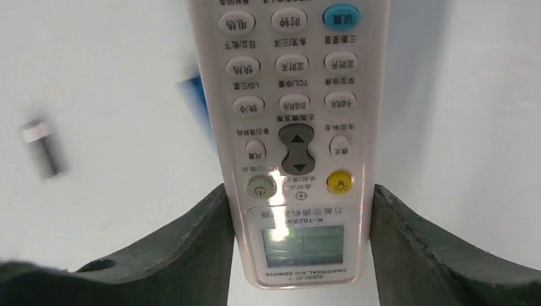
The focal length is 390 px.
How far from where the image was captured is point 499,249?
190 mm

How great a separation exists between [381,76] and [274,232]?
6.3 centimetres

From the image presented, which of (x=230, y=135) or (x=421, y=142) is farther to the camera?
(x=421, y=142)

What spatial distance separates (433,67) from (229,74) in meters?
0.10

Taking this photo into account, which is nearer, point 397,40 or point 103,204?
point 397,40

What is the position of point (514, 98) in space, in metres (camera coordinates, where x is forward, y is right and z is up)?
(0.149, 0.100, 0.023)

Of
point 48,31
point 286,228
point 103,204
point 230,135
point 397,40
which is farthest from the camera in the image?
point 103,204

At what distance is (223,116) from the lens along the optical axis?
0.346 ft

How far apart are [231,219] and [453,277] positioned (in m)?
0.08

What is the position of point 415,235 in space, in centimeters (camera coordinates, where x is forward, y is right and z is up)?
(8.8, 3.4, -1.9)

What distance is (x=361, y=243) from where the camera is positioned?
0.13 metres

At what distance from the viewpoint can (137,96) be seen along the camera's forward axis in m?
0.22

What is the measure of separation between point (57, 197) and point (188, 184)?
0.409ft

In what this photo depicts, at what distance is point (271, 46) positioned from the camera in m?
0.09

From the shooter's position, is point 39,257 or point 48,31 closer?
point 48,31

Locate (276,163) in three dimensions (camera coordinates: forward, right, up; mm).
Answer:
(114, 2, -3)

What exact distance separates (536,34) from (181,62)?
0.519 feet

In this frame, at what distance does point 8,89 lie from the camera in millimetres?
259

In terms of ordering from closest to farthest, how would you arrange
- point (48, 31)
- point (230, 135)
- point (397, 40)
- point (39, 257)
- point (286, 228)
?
point (230, 135) → point (286, 228) → point (397, 40) → point (48, 31) → point (39, 257)

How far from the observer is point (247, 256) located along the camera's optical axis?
0.453 feet

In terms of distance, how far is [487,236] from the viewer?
189 millimetres

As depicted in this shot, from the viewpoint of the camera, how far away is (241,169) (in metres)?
0.12

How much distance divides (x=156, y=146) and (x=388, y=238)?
171 mm
